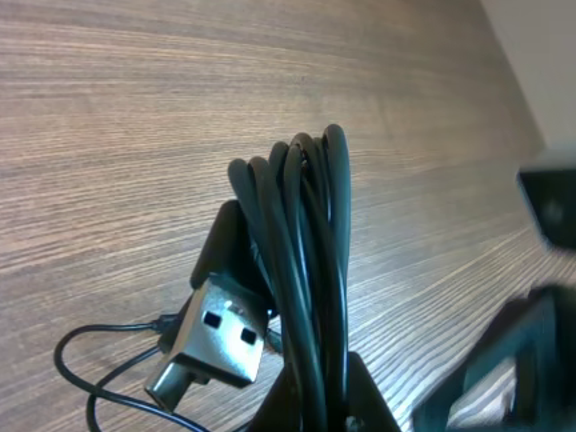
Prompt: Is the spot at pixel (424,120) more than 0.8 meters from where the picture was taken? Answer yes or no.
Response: no

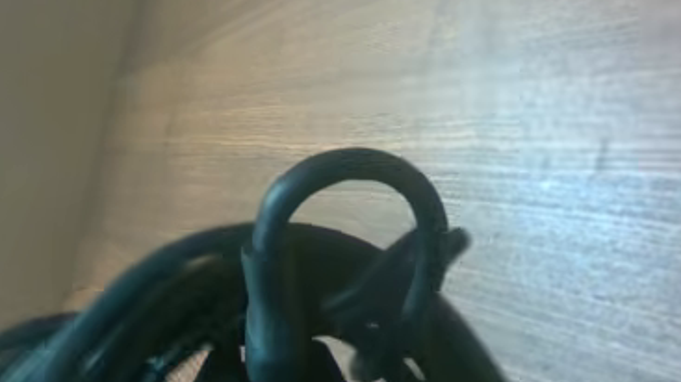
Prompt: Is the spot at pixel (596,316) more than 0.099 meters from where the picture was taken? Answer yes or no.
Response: yes

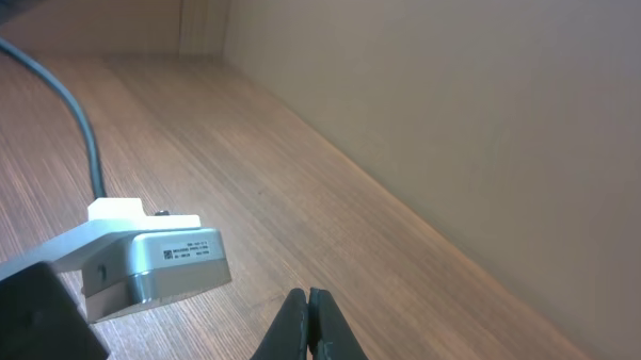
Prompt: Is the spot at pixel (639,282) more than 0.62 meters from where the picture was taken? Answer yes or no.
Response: no

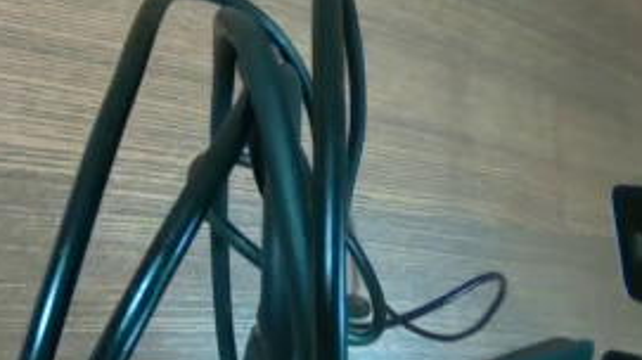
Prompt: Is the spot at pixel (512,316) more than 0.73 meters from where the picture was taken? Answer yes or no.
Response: no

